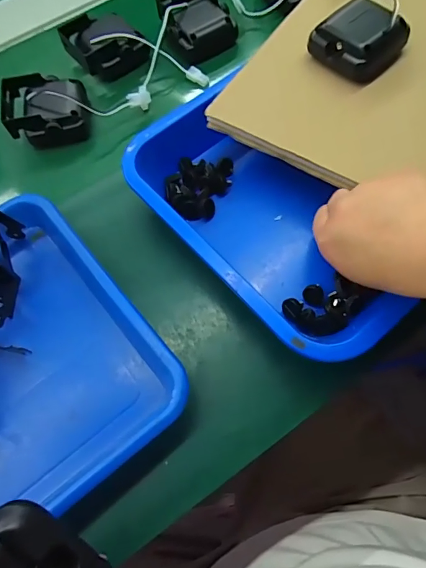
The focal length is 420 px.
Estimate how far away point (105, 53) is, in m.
0.459
